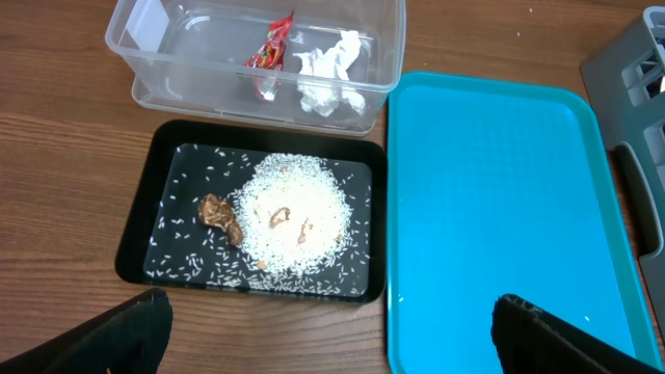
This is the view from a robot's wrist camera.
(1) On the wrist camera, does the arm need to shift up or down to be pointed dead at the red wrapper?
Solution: up
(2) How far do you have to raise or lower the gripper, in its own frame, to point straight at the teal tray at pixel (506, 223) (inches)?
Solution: down: 6.0 inches
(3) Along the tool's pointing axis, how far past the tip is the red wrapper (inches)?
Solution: 15.0 inches
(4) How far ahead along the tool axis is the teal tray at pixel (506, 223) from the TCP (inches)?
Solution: 11.3 inches
